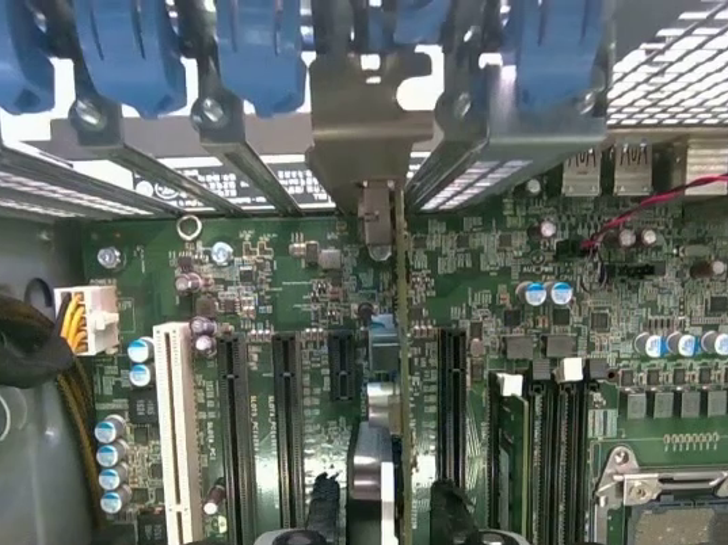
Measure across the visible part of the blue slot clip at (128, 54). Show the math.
Real span ≈ 1.3 cm
Edge pixels: (86, 66), (177, 42)
Span in the image = √((177 − 86)² + (66 − 42)²) = 94 px
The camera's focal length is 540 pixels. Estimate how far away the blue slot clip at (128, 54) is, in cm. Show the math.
Distance = focal length × real span ÷ span in the image = 540 × 1.3 ÷ 94 = 7.5 cm
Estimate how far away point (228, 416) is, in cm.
20.3
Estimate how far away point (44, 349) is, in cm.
15.6
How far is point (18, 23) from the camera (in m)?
0.074
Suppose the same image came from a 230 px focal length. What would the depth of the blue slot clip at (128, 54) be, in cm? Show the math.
Distance = focal length × real span ÷ span in the image = 230 × 1.3 ÷ 94 = 3.2 cm
